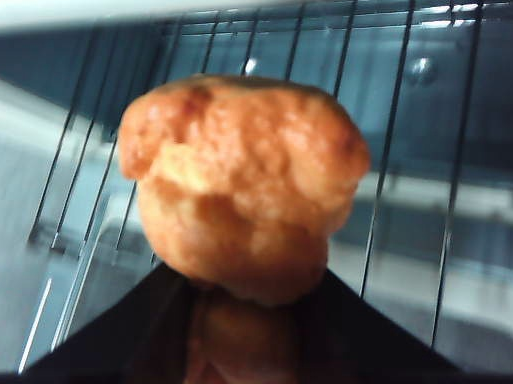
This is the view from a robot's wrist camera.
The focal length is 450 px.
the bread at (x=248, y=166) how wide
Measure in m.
0.048 m
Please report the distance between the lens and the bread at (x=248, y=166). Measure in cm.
8.0 cm
